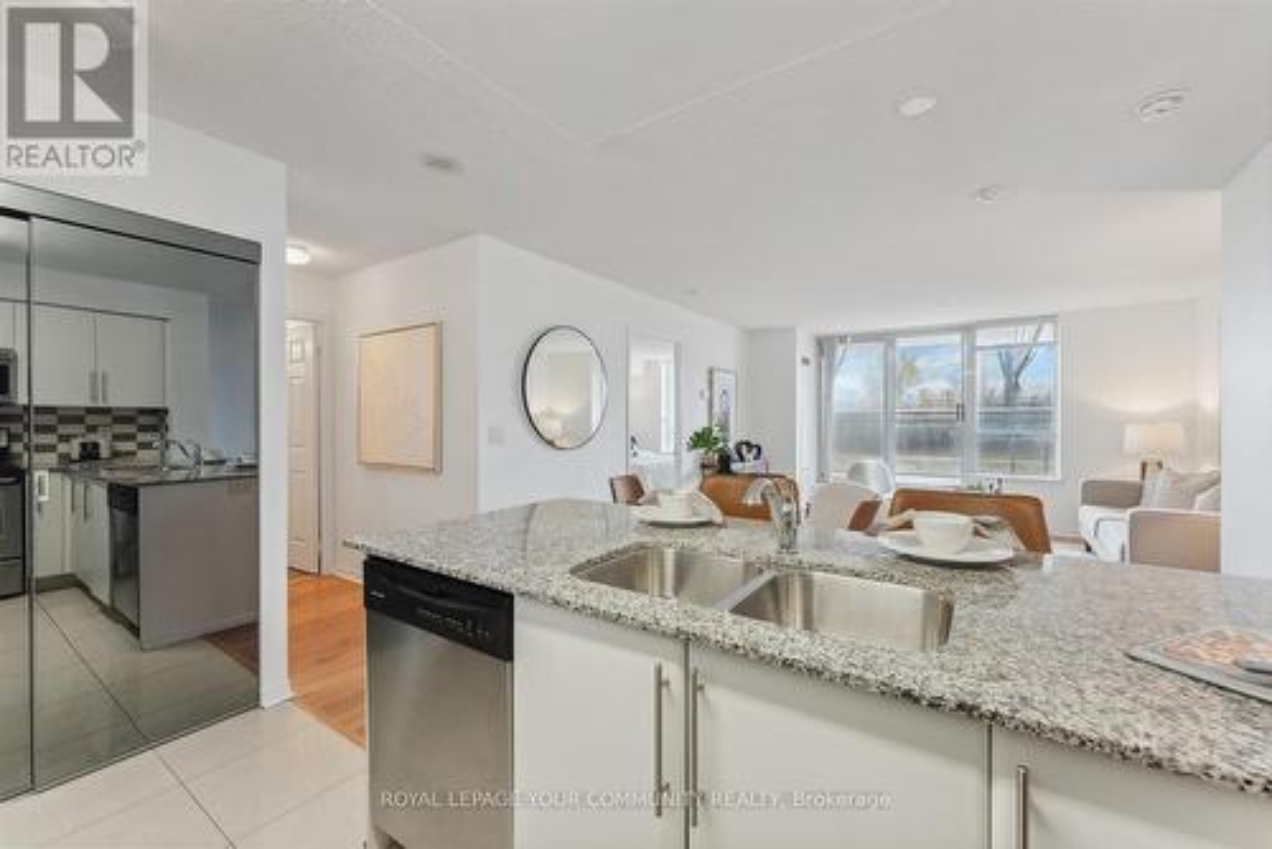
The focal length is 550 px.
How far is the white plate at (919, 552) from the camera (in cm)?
131.1
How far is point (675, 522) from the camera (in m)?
1.761
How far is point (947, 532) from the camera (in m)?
1.294
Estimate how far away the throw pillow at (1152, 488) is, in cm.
469.1
